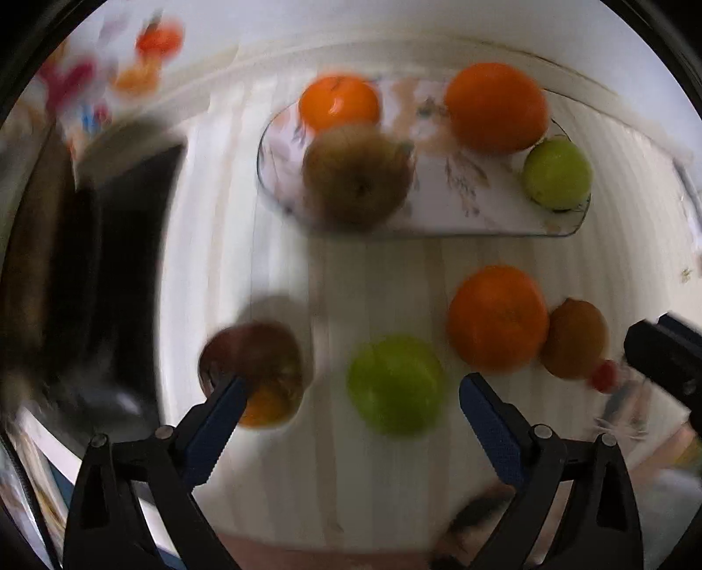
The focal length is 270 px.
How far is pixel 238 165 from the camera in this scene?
207 millimetres

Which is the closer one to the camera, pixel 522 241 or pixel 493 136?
pixel 493 136

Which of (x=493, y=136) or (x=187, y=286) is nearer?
(x=493, y=136)

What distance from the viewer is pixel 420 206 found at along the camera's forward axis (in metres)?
0.185

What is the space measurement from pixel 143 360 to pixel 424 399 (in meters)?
0.234

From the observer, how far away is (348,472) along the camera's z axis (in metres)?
0.166

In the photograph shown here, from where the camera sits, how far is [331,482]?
0.542 ft

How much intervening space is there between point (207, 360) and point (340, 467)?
120 mm

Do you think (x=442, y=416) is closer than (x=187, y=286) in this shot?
Yes

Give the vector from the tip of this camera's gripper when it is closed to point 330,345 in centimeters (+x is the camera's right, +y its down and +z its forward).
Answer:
(-1.6, -0.2, 5.0)

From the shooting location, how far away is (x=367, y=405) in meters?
0.132

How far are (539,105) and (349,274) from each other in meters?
0.194

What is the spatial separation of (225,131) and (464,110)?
226 mm

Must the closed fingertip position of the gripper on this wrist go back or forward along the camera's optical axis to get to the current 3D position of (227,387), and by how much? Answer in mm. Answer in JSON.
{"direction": "back", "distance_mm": 33}

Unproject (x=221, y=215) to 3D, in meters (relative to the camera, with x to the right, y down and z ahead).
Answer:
(-0.111, -0.069, 0.201)

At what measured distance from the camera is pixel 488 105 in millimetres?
126

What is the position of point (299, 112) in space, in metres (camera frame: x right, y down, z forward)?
(-0.039, -0.135, 0.159)

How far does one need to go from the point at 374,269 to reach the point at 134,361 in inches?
9.15

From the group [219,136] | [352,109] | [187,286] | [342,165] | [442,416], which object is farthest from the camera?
[219,136]

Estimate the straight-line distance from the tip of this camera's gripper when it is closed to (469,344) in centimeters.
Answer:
6.3

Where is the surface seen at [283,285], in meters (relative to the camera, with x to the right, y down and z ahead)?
(-0.050, -0.009, 0.189)

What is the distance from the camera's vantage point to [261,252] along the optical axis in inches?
7.61

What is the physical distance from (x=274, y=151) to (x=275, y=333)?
0.144 m

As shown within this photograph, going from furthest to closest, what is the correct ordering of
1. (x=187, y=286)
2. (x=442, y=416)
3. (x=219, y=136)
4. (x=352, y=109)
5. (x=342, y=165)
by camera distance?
1. (x=219, y=136)
2. (x=187, y=286)
3. (x=442, y=416)
4. (x=352, y=109)
5. (x=342, y=165)

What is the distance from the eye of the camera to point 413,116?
19.5 centimetres

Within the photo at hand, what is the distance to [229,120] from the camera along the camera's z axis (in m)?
0.218

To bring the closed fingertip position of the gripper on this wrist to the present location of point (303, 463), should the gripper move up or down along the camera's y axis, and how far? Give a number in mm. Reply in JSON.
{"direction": "down", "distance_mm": 87}
